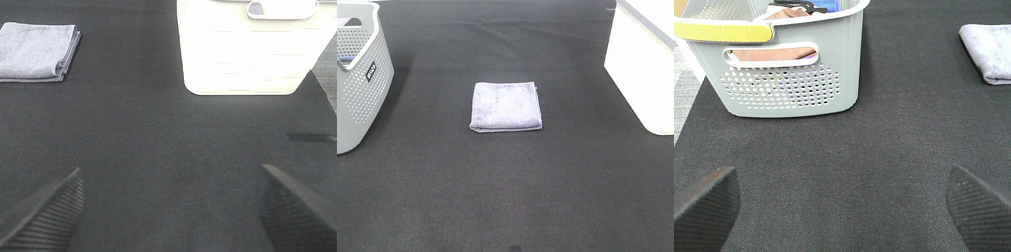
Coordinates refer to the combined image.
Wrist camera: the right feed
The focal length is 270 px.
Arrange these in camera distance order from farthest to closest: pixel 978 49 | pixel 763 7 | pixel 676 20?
pixel 763 7
pixel 978 49
pixel 676 20

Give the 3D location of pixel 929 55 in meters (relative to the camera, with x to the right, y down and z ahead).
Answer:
(0.171, -0.140, 0.530)

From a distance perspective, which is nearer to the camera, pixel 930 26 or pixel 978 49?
pixel 978 49

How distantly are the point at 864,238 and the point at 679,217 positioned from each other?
0.287 m

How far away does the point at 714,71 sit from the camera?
0.354 meters

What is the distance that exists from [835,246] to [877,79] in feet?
0.946

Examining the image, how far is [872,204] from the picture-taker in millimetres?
357

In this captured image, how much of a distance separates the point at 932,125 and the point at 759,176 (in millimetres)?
271

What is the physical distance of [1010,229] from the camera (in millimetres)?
80

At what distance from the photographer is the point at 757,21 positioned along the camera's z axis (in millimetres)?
293

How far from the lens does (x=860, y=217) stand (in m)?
0.347

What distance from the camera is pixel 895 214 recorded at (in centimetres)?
34.9

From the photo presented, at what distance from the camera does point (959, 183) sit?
0.107m

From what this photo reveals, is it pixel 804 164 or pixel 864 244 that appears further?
pixel 804 164

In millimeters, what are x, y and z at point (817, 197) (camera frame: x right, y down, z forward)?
(-33, 96, 364)

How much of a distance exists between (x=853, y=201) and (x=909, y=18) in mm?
450

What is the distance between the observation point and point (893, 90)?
1.560ft
